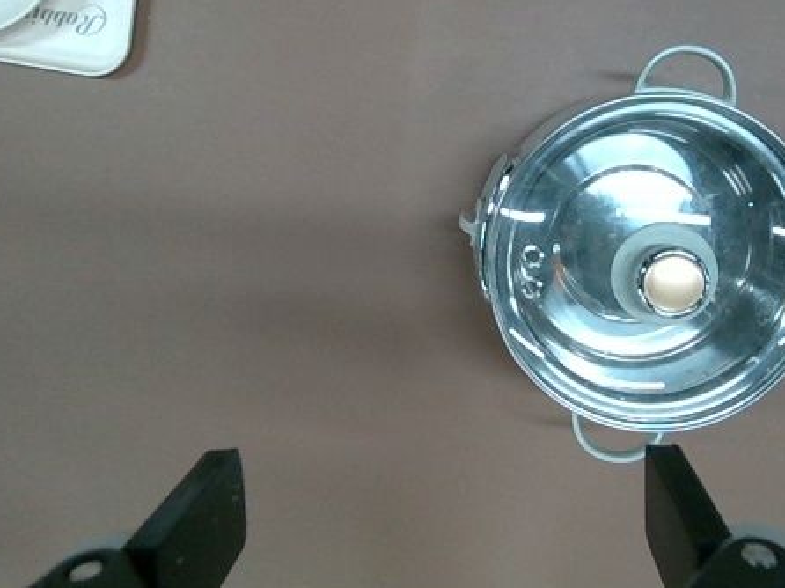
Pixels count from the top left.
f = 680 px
Q: What left/right and up/down correction puts the pot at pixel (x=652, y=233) dead ahead of the jaws?
A: Needs 12.0 cm to the right and 1.2 cm up to point at the pot.
Q: In the direction the gripper is pointing, how far off is the pot?
A: It's 28.6 cm.
